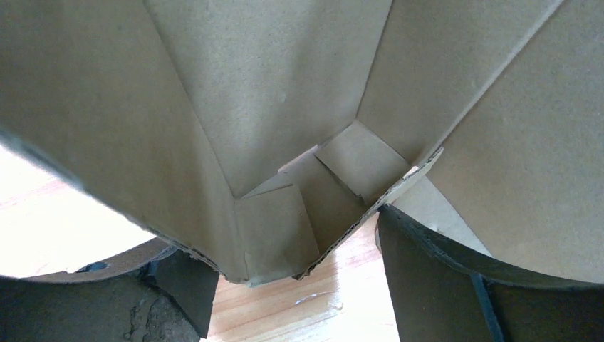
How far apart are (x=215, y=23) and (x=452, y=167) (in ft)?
0.39

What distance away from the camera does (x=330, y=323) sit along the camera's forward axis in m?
0.17

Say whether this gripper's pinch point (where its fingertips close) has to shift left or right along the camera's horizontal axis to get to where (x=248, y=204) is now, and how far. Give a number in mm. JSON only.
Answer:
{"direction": "left", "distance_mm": 30}

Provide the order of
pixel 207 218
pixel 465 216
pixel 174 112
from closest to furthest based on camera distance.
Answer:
pixel 174 112 → pixel 207 218 → pixel 465 216

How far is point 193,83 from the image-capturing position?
0.09 meters

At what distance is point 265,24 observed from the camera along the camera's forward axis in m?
0.09

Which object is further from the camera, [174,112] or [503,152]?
[503,152]

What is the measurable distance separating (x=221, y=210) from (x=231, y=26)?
2.74 inches

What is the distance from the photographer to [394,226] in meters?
0.13

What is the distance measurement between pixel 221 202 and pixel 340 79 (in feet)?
0.24

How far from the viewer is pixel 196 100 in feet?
0.31

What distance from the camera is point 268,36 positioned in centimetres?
9.1

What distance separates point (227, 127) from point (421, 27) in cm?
7.7

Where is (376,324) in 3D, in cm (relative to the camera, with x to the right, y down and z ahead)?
(4.0, 8.8, 17.8)

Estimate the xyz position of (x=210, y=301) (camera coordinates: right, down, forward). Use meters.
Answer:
(-0.039, 0.051, 0.122)

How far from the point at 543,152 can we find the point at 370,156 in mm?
77

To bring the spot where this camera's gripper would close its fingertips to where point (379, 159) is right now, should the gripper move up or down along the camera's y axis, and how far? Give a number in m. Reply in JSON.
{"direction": "up", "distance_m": 0.025}

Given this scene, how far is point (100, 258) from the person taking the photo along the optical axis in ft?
0.49

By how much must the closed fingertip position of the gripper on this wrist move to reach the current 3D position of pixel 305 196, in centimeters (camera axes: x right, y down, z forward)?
(0.1, -0.5, 1.8)

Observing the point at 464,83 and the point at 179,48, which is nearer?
the point at 179,48

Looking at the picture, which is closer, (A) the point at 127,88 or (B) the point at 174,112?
(A) the point at 127,88

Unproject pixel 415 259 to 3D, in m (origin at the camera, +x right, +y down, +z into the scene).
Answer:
(0.036, 0.029, 0.103)

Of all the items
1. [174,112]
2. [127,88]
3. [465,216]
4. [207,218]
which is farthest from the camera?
[465,216]

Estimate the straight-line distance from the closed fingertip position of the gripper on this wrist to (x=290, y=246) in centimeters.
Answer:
2.6

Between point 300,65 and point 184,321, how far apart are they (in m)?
0.09

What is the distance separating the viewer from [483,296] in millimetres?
65

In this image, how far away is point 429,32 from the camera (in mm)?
105
